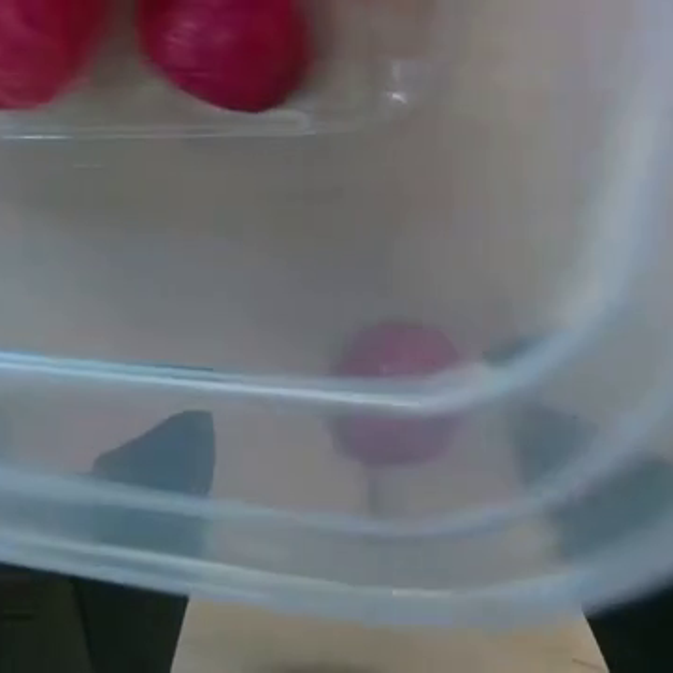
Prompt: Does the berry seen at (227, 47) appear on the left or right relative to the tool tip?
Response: left

